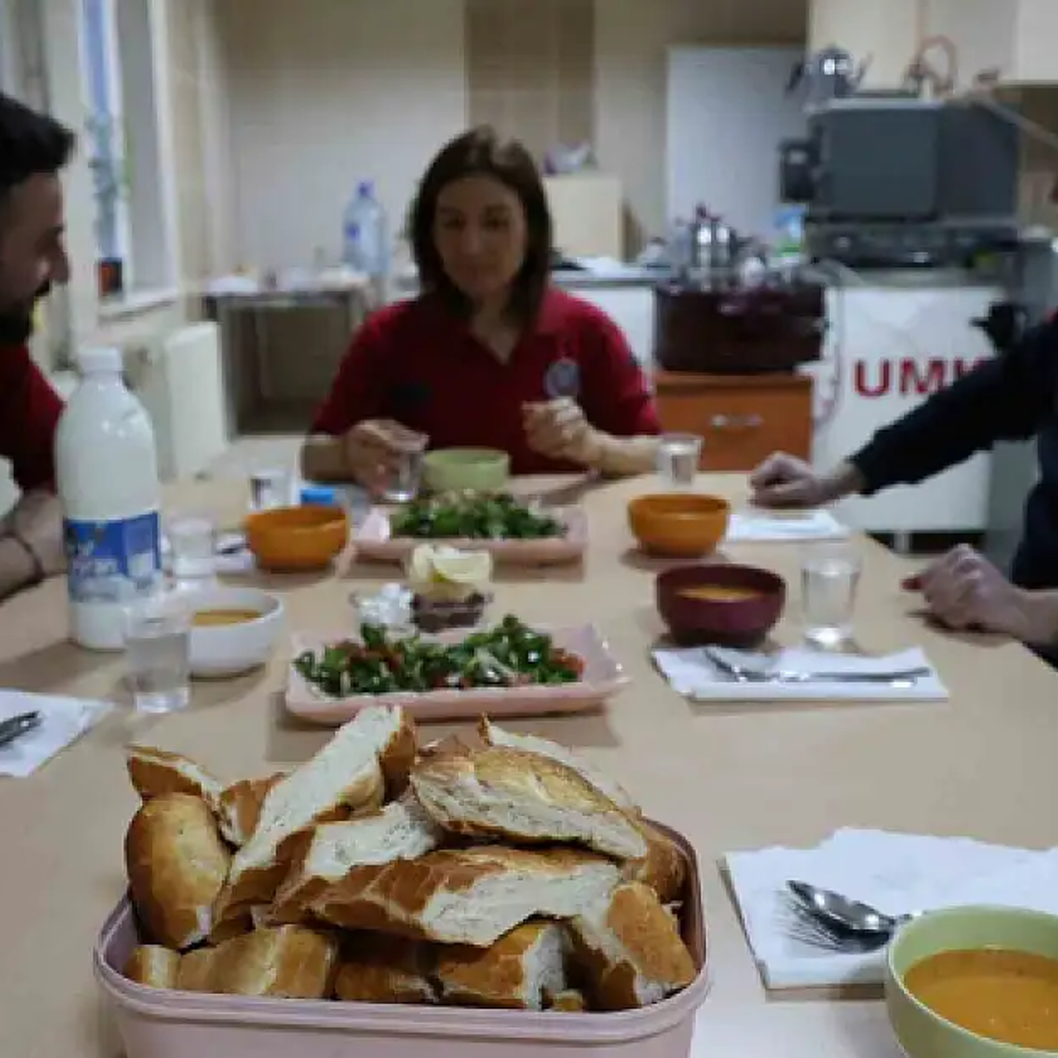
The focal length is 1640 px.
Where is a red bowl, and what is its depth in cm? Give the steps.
Location: (720, 611)
Endpoints: (654, 603), (784, 603)
Apparent size = 784 - 654 = 130 px
Real size ≈ 12.1 cm
Distance = focal length * real size / apparent size = 1640 * 12.1 / 130 = 152.6 cm
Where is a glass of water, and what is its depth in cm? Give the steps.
Location: (158, 652)
Endpoints: (156, 593), (161, 711)
Apparent size = sqrt((161 - 156)^2 + (711 - 593)^2) = 118 px
Real size ≈ 10.2 cm
Distance = focal length * real size / apparent size = 1640 * 10.2 / 118 = 141.8 cm
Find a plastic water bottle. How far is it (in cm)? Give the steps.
Location: (107, 501)
Endpoints: (104, 347), (107, 649)
Apparent size = sqrt((107 - 104)^2 + (649 - 347)^2) = 302 px
Real size ≈ 28.2 cm
Distance = focal length * real size / apparent size = 1640 * 28.2 / 302 = 153.1 cm
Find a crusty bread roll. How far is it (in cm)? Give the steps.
Location: (466, 891)
Endpoints: (308, 909), (617, 876)
Apparent size = sqrt((617 - 308)^2 + (909 - 876)^2) = 311 px
Real size ≈ 16.7 cm
Distance = focal length * real size / apparent size = 1640 * 16.7 / 311 = 88.1 cm
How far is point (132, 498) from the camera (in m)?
1.551
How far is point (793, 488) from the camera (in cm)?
213.3
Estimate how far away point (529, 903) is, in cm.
88.8
